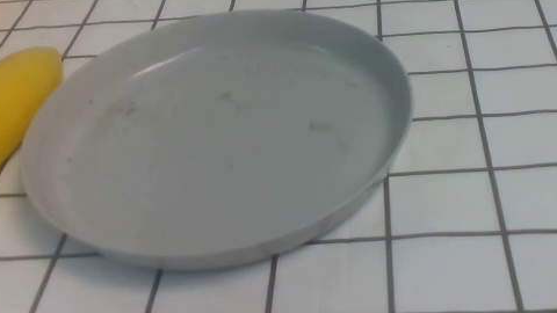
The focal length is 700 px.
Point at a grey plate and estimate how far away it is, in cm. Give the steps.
Position in the image: (215, 135)
Endpoints: (22, 176), (411, 105)
Size in pixels = sqrt((411 - 22)**2 + (176 - 105)**2) = 395 px
True size ~ 17.7 cm
Distance = focal length * true size / size in pixels = 700 * 17.7 / 395 = 31.4 cm
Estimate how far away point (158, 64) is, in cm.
38.2
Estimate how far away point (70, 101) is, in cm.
35.3
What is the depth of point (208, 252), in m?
0.27
